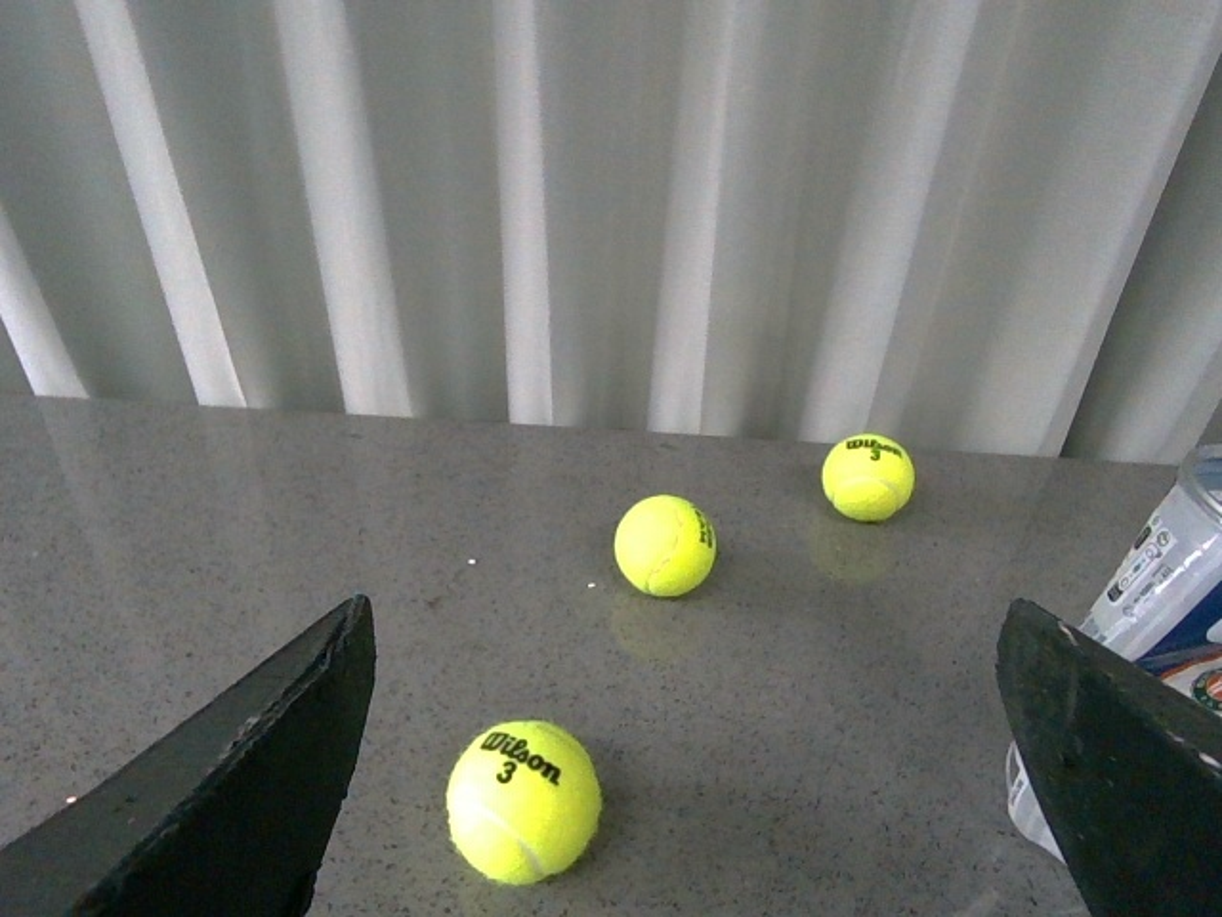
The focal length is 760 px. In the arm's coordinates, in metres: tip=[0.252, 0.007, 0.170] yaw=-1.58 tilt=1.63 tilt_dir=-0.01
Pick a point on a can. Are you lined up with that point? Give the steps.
Can: pixel (1169, 583)
Where the gripper would land, going straight down: below the picture
Offset right in the picture: about 0.204 m
Offset up in the picture: about 0.153 m
Picture right, in the arm's axes = (cos(yaw), sin(yaw)) = (cos(-1.58), sin(-1.58)) = (-0.009, -1.000)
Picture up, in the arm's axes = (-sin(yaw), cos(yaw)) = (1.000, -0.009)
Move = offset right * picture right + offset up * picture up = 0.204 * (-0.009, -1.000) + 0.153 * (1.000, -0.009) = (0.151, -0.205) m
New position = tip + move = (0.252, 0.007) + (0.151, -0.205) = (0.403, -0.198) m
Length of the move = sqrt(0.151^2 + (-0.205)^2) = 0.255 m
Lined up (within 0.02 m)? 0.255 >= 0.02, so no
